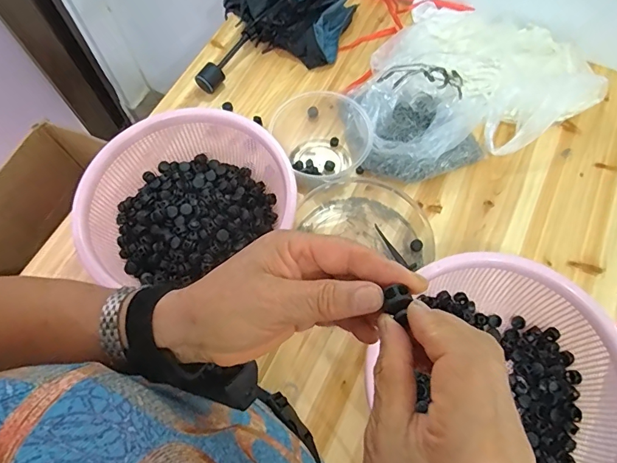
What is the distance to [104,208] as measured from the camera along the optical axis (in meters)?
0.67

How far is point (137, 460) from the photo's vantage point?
206 millimetres

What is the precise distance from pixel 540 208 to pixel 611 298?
153mm

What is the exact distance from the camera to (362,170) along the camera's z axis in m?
0.67

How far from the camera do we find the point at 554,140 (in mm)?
685

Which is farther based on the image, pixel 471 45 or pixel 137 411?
pixel 471 45

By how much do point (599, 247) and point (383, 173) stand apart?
0.32 m

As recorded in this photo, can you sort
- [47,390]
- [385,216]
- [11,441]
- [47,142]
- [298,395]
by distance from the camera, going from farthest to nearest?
[47,142] → [385,216] → [298,395] → [47,390] → [11,441]

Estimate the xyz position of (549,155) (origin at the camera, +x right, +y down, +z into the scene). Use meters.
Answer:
(0.377, -0.119, 0.677)

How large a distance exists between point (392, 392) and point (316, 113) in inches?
23.11

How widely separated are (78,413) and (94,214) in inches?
20.17

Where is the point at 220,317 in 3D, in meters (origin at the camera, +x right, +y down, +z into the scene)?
(-0.048, 0.047, 0.238)

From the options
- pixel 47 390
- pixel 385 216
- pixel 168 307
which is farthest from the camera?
pixel 385 216

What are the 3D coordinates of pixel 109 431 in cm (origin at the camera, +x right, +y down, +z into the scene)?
(-9.5, 9.5, 20.6)

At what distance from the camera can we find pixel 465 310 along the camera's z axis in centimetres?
56.6

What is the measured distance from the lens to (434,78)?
2.178ft

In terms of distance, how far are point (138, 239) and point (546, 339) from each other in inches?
21.71

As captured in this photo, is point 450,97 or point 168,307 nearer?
point 168,307

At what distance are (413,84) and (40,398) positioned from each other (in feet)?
2.06

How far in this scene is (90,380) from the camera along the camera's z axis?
22.8cm

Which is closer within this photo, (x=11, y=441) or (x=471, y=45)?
(x=11, y=441)

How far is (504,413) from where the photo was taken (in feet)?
0.60

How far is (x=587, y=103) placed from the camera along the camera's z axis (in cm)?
66.5
